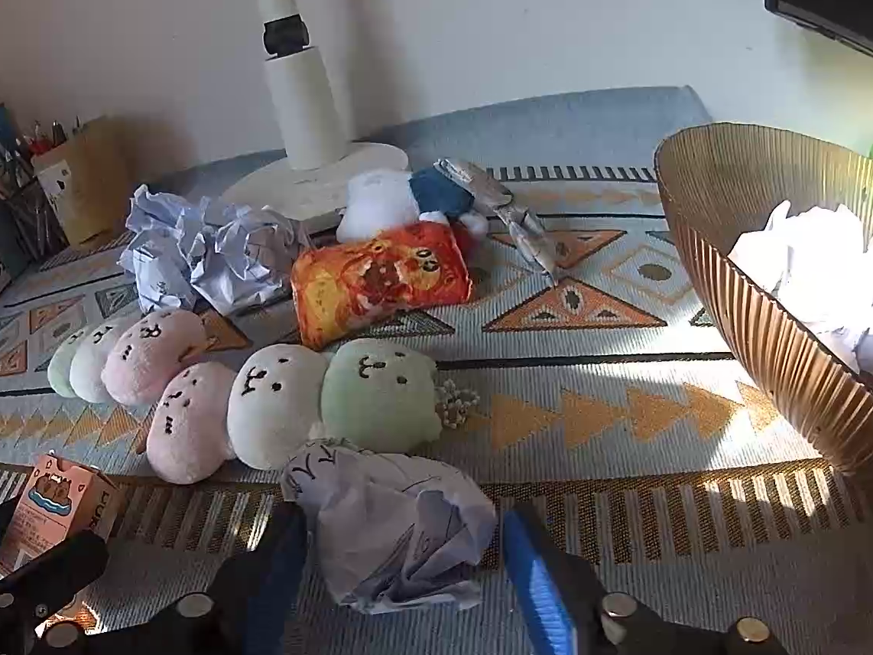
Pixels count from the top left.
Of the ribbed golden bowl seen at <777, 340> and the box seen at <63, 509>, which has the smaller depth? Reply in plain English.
That's the ribbed golden bowl.
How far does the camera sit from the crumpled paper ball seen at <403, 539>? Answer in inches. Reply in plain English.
It's roughly 4.4 in from the lens.
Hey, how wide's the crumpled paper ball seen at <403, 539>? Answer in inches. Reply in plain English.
It's about 1.8 in across.
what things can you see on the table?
crumpled paper, plush toys, a ribbed bowl, a small box, a pen holder, a white stand
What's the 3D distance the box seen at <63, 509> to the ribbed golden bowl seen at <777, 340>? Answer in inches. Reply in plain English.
My estimate is 9.1 in.
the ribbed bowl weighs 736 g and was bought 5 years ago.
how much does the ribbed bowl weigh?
the ribbed bowl weighs 736 g.
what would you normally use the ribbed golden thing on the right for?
it's a bowl, normally used for holding things like fruit or small items.
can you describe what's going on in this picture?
a gripper with blue-lined jaws is reaching toward a crumpled piece of paper on a table covered with a patterned cloth. around it are some soft plush toys with little faces, more crumpled paper and an orange-red packet-like item. on the right there's a ribbed golden bowl that already has crumpled paper in it.
